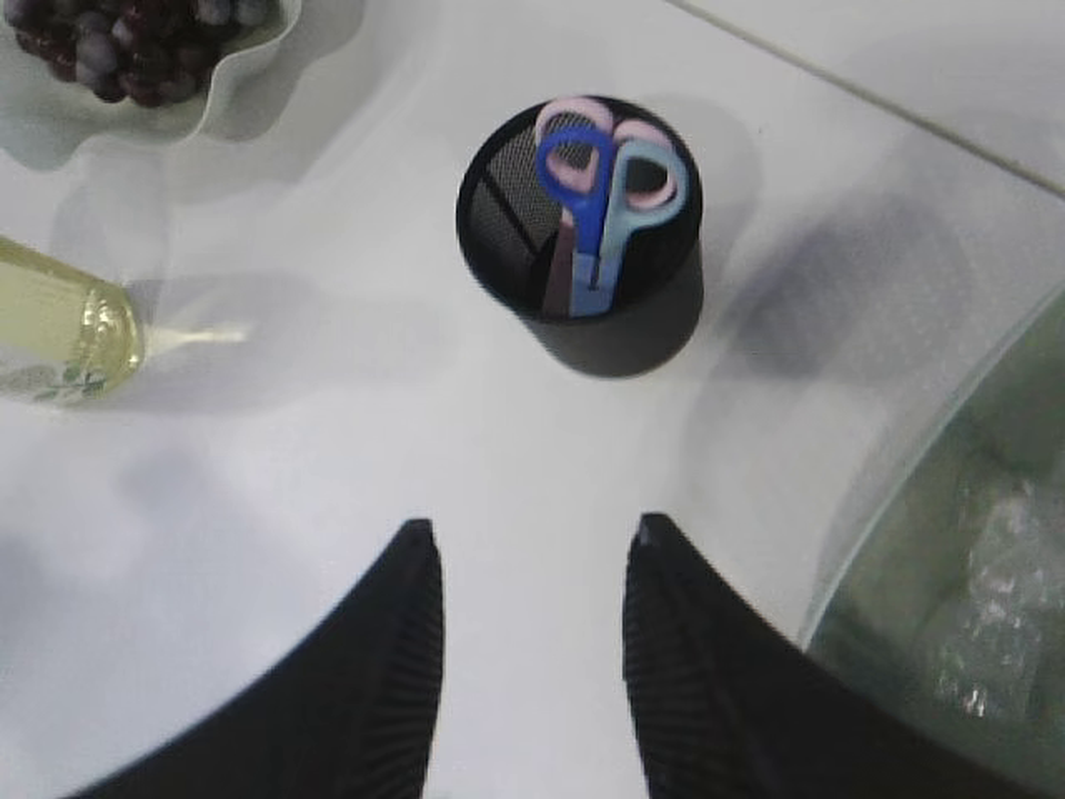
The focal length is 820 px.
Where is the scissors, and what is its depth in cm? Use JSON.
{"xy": [604, 215], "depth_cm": 27.9}
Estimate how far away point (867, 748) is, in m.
0.07
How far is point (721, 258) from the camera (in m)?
0.36
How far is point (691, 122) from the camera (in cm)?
37.4
